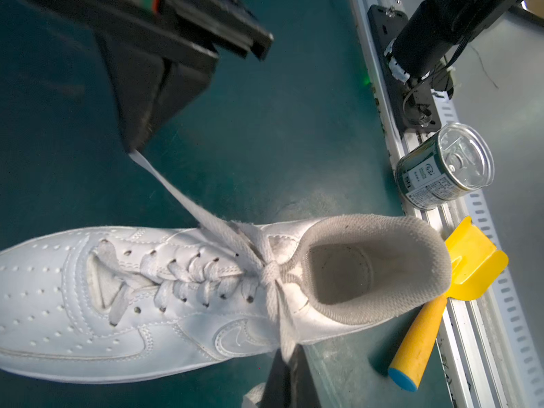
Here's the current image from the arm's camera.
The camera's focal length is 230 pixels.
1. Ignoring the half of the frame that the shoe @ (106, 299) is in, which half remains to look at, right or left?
Right.
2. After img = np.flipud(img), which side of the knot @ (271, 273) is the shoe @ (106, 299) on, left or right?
Left.
